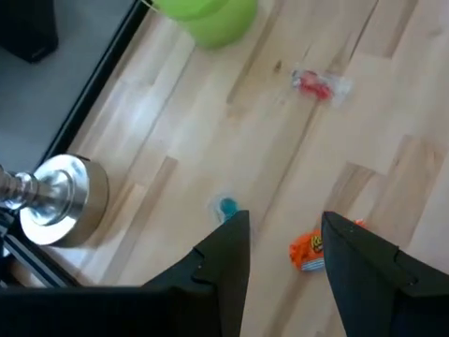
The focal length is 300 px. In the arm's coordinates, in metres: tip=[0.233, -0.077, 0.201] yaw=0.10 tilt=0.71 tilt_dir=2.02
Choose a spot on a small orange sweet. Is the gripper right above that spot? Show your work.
Small orange sweet: pixel (308, 250)
Going straight down, the gripper lands at: (331, 253)
Offset right in the picture ≈ -0.021 m
Offset up in the picture ≈ 0.002 m
Picture right, in the arm's axes = (cos(yaw), sin(yaw)) = (cos(0.10), sin(0.10)) = (0.995, 0.100)
Picture up, in the arm's axes = (-sin(yaw), cos(yaw)) = (-0.100, 0.995)
Move = offset right * picture right + offset up * picture up = -0.021 * (0.995, 0.100) + 0.002 * (-0.100, 0.995) = (-0.021, 0.000) m
New position = tip + move = (0.233, -0.077) + (-0.021, 0.000) = (0.212, -0.077) m
Length of the move = sqrt((-0.021)^2 + 0.000^2) = 0.021 m
Lined up (within 0.02 m)? 0.021 >= 0.02, so no
